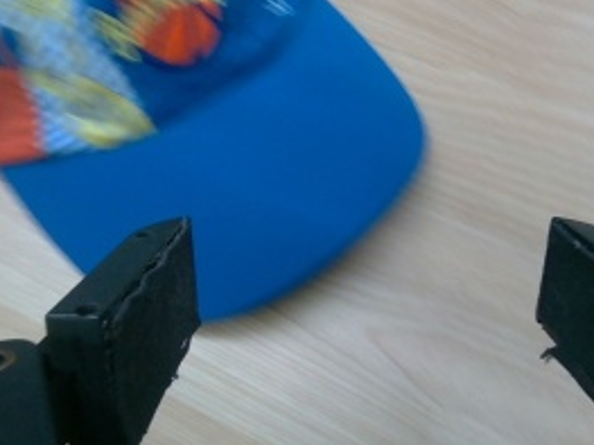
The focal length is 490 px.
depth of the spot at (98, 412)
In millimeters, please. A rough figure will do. 69 millimetres
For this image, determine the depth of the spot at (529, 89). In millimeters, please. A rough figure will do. 215 millimetres
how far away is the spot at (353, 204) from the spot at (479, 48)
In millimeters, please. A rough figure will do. 115 millimetres
